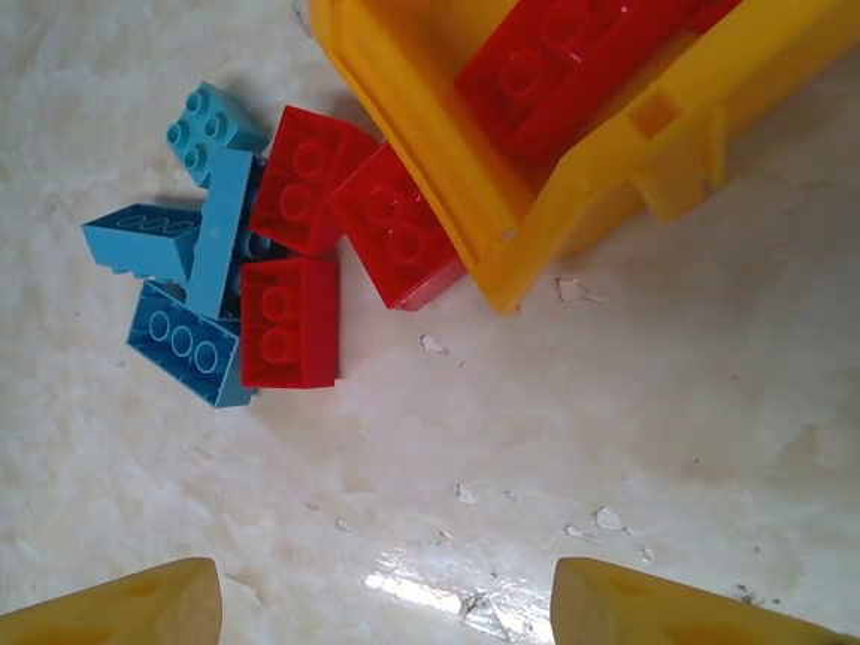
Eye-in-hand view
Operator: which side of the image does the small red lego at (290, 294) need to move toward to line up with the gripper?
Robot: right
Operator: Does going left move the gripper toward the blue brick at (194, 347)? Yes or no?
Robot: Yes
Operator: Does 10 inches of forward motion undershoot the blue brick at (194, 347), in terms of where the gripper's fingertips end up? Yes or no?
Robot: No
